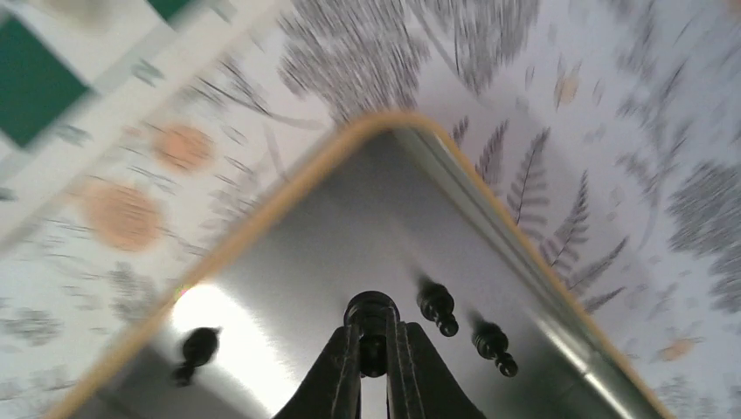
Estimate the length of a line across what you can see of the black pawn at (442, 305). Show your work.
Physical span ~ 1.5 cm
Endpoints: (428, 320), (451, 297)
Span in the image = sqrt((451 - 428)**2 + (320 - 297)**2) = 33 px
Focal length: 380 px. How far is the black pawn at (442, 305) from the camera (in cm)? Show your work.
Distance = focal length * physical span / span in the image = 380 * 1.5 / 33 = 17.3 cm
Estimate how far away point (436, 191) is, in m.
0.162
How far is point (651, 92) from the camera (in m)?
0.165
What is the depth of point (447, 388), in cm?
6.1
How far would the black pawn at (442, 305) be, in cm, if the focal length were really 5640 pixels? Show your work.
Distance = focal length * physical span / span in the image = 5640 * 1.5 / 33 = 256.4 cm
